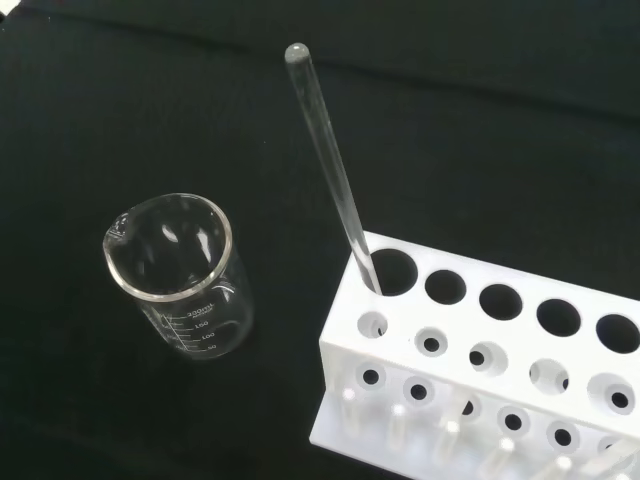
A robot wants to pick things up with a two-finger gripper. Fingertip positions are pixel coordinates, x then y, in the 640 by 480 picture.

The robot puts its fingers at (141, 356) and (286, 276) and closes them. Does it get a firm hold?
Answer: No

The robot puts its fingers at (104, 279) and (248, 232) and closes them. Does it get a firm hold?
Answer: Yes

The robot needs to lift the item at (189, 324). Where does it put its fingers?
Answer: [[108, 305], [251, 235]]

